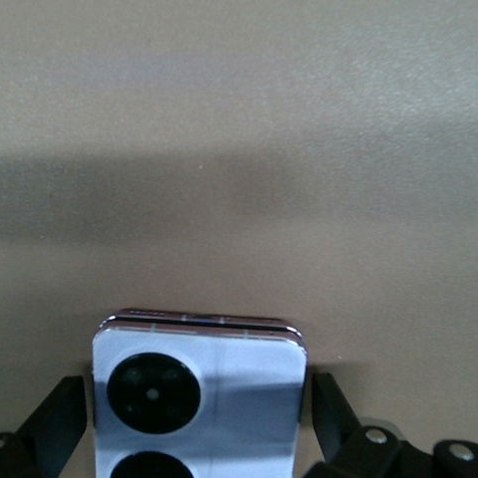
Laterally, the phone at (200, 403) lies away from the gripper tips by 0.1 inches right.
